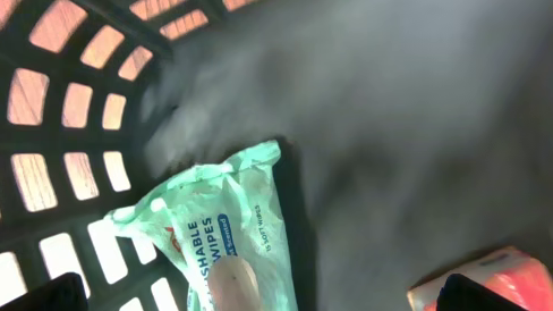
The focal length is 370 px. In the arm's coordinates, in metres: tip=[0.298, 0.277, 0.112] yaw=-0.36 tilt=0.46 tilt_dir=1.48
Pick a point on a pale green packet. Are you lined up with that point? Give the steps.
Pale green packet: pixel (214, 204)
Going straight down, the gripper lands at: (279, 237)
Gap right in the image ≈ -0.027 m
Gap up in the image ≈ 0.014 m
Image right, in the arm's axes = (cos(yaw), sin(yaw)) = (cos(-0.36), sin(-0.36)) = (0.936, -0.352)
Image up, in the arm's axes = (-sin(yaw), cos(yaw)) = (0.352, 0.936)
Move = gap right × image right + gap up × image up = -0.027 × (0.936, -0.352) + 0.014 × (0.352, 0.936) = (-0.020, 0.023) m
Goal = tip + move = (0.298, 0.277) + (-0.020, 0.023) = (0.278, 0.300) m
Length of the move = √((-0.020)² + 0.023²) = 0.030 m
Lined up (within 0.02 m)? 0.030 ≥ 0.02, so no
